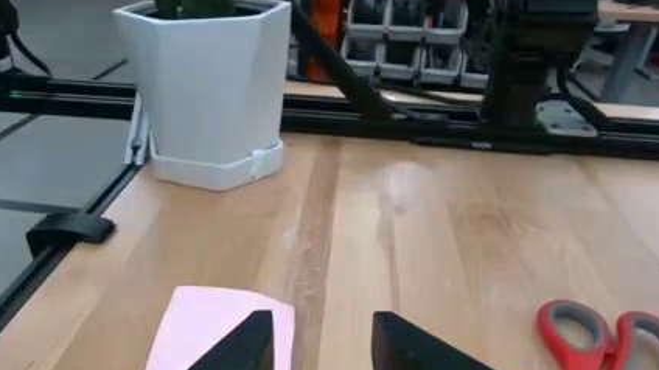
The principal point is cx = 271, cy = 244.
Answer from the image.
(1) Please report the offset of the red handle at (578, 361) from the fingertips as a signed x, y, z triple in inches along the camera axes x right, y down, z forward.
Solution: (6.0, 1.7, 6.2)
